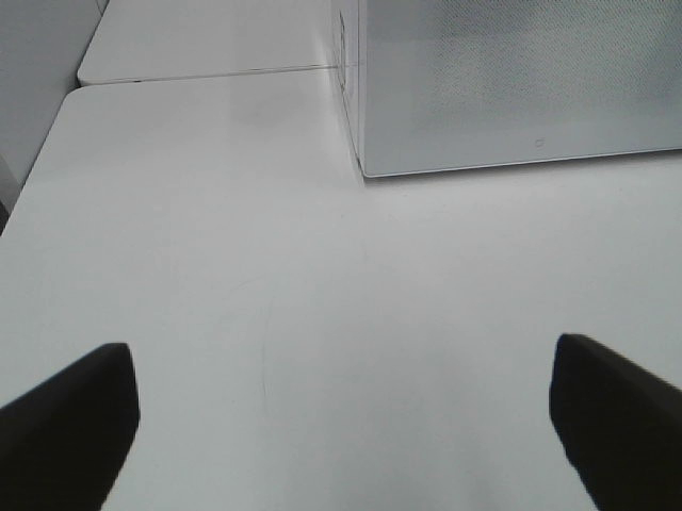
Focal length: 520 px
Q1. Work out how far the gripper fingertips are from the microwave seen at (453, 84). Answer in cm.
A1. 39.0 cm.

